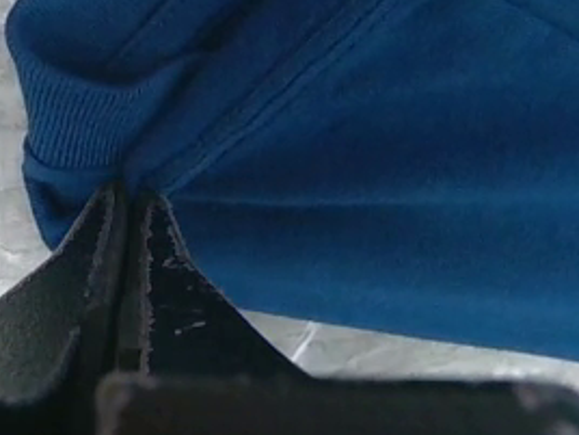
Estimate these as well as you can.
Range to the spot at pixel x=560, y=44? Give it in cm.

about 14.7 centimetres

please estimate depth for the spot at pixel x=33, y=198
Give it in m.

about 0.146 metres

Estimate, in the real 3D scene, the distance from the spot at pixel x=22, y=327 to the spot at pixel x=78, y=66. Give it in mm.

about 62 millimetres

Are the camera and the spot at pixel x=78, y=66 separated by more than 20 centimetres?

no

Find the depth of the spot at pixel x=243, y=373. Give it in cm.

about 8.0 centimetres

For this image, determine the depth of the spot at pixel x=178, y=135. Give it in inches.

about 5.6 inches

